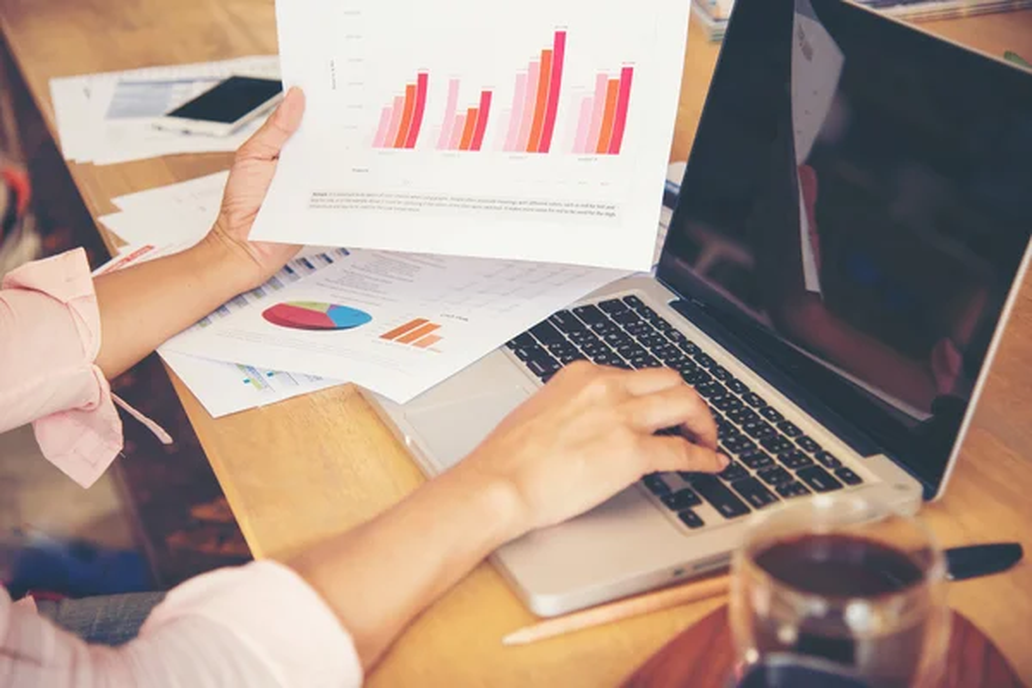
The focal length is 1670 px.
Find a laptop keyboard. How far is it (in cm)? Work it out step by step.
Position in the image: (728, 399)
Endpoints: (556, 313), (838, 489)
Size in the image = sqrt((838 - 556)^2 + (489 - 313)^2) = 332 px
True size ≈ 17.5 cm
Distance from the camera = focal length * true size / size in the image = 1670 * 17.5 / 332 = 88.0 cm
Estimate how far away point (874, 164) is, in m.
0.849
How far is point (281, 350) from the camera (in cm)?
97.2
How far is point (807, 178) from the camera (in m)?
0.892
